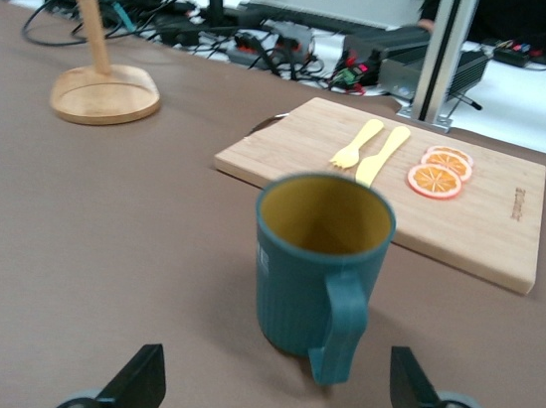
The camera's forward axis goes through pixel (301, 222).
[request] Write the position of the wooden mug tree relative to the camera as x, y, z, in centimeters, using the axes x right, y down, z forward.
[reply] (-28.2, -18.3, 54.3)
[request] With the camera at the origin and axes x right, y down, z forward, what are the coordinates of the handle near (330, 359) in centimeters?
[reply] (1.6, 7.3, 20.6)
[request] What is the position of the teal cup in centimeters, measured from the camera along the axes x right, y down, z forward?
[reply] (1.7, 0.4, 26.9)
